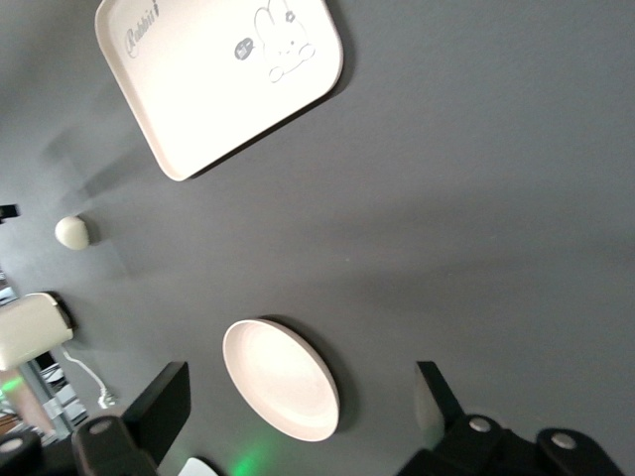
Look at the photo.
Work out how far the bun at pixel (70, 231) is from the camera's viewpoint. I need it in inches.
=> 28.2 in
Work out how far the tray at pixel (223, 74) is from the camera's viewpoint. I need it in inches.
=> 15.9 in
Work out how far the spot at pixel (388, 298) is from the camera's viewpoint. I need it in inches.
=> 15.7 in
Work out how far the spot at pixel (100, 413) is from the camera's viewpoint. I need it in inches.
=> 47.6 in
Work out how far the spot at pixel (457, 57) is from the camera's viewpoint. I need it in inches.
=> 11.0 in
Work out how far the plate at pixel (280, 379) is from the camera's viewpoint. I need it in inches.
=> 22.0 in
